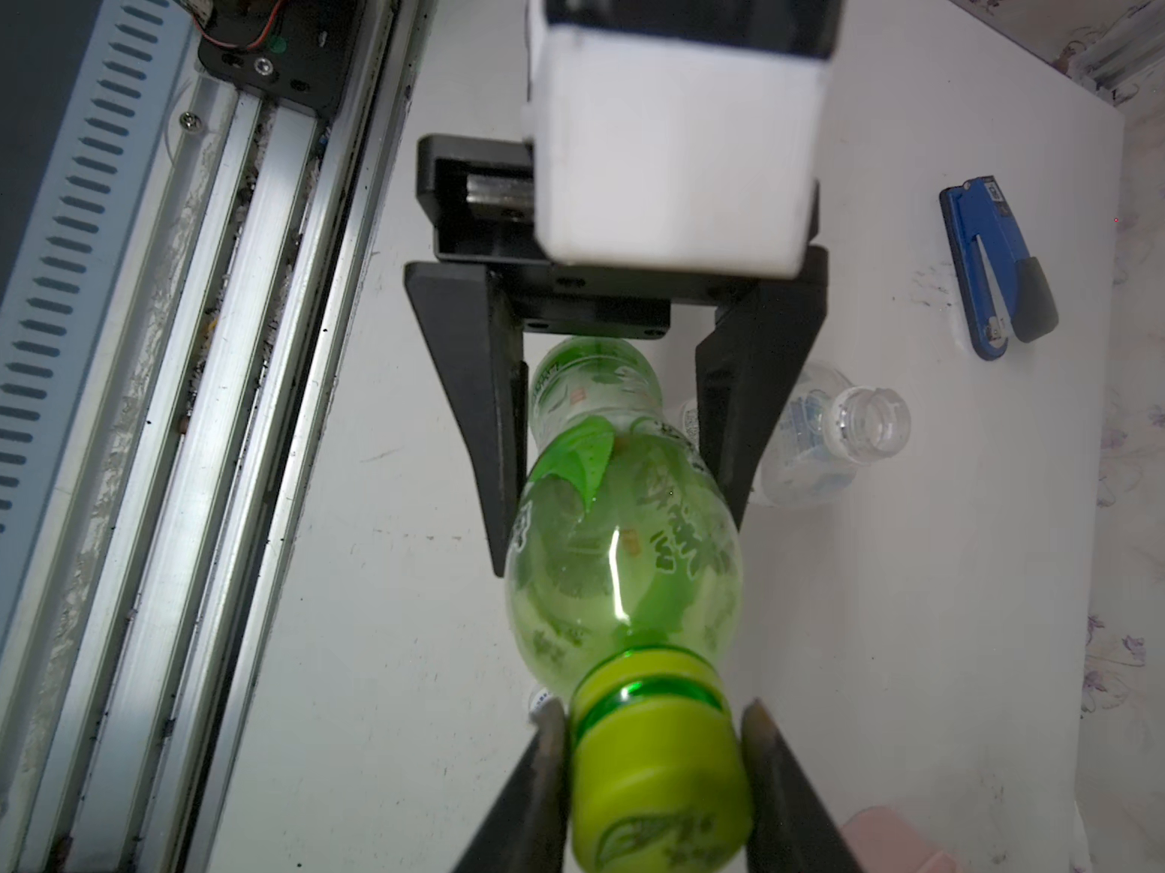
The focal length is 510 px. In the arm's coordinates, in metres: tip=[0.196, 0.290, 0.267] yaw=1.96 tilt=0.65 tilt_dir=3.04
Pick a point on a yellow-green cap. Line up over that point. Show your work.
Yellow-green cap: at (659, 788)
Spot straight below the gripper: (650, 735)
Gap right in the image: about -0.007 m
Gap up in the image: about 0.003 m
Image right, in the arm's axes = (cos(yaw), sin(yaw)) = (cos(1.96), sin(1.96)) = (-0.379, 0.925)
Image up, in the arm's axes = (-sin(yaw), cos(yaw)) = (-0.925, -0.379)
Move = gap right * image right + gap up * image up = -0.007 * (-0.379, 0.925) + 0.003 * (-0.925, -0.379) = (0.000, -0.008) m
New position = tip + move = (0.196, 0.290) + (0.000, -0.008) = (0.196, 0.282) m
Length of the move = sqrt(0.000^2 + (-0.008)^2) = 0.008 m
Lined up before moving (within 0.02 m)? 0.008 < 0.02, so yes
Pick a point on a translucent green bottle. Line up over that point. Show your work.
Translucent green bottle: at (624, 545)
Spot straight below the gripper: (650, 735)
Gap right in the image: about -0.005 m
Gap up in the image: about 0.032 m
Image right, in the arm's axes = (cos(yaw), sin(yaw)) = (cos(1.96), sin(1.96)) = (-0.379, 0.925)
Image up, in the arm's axes = (-sin(yaw), cos(yaw)) = (-0.925, -0.379)
Move = gap right * image right + gap up * image up = -0.005 * (-0.379, 0.925) + 0.032 * (-0.925, -0.379) = (-0.028, -0.017) m
New position = tip + move = (0.196, 0.290) + (-0.028, -0.017) = (0.168, 0.273) m
Length of the move = sqrt((-0.028)^2 + (-0.017)^2) = 0.033 m
Lined up before moving (within 0.02 m)? 0.033 >= 0.02, so no
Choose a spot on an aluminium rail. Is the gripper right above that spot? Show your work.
Aluminium rail: at (177, 436)
Spot straight below the gripper: (650, 735)
Gap right in the image: about -0.195 m
Gap up in the image: about 0.072 m
Image right, in the arm's axes = (cos(yaw), sin(yaw)) = (cos(1.96), sin(1.96)) = (-0.379, 0.925)
Image up, in the arm's axes = (-sin(yaw), cos(yaw)) = (-0.925, -0.379)
Move = gap right * image right + gap up * image up = -0.195 * (-0.379, 0.925) + 0.072 * (-0.925, -0.379) = (0.007, -0.208) m
New position = tip + move = (0.196, 0.290) + (0.007, -0.208) = (0.203, 0.082) m
Length of the move = sqrt(0.007^2 + (-0.208)^2) = 0.208 m
Lined up (within 0.02 m)? 0.208 >= 0.02, so no
